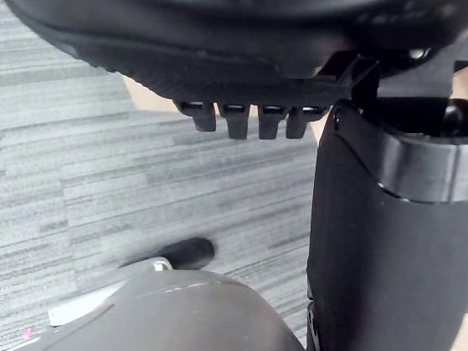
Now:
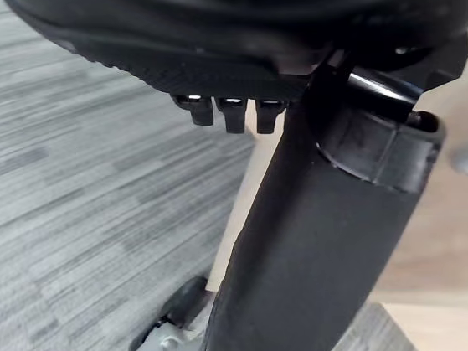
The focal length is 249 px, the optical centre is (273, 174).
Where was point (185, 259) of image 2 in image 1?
[197, 211]
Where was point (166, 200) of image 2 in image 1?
[198, 149]
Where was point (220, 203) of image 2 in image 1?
[249, 170]
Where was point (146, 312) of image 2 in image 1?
[145, 246]
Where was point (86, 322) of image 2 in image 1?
[91, 233]
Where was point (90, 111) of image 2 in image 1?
hidden
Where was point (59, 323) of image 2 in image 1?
[68, 225]
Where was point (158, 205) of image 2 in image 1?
[190, 151]
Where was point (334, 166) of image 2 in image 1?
moved
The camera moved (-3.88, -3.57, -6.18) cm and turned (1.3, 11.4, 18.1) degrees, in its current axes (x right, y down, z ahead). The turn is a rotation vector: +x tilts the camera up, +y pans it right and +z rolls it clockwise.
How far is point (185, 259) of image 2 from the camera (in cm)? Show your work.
Match in image 1: (197, 211)
Lens distortion: small
With the camera's turn undone = (197, 211) rotated by (-1.3, -11.4, -18.1) degrees = (157, 252)
Parallax in x = 157 - 185 = -28 px
Pixels from centre = 157 - 273 = -116 px
Depth = (focal length * move right - pixels from centre * move ahead) / parallax = (249 * (-3.88) - (-116) * (-6.18)) / (-28) = (-966.12 - 716.88) / (-28) = -1683 / (-28) = 60.1 cm
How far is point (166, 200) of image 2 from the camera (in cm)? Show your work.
Match in image 1: (198, 149)
Lens distortion: small
With the camera's turn undone = (198, 149) rotated by (-1.3, -11.4, -18.1) degrees = (137, 188)
Parallax in x = 137 - 166 = -29 px
Pixels from centre = 137 - 273 = -136 px
Depth = (focal length * move right - pixels from centre * move ahead) / parallax = (249 * (-3.88) - (-136) * (-6.18)) / (-29) = (-966.12 - 840.48) / (-29) = -1806.6 / (-29) = 62.3 cm
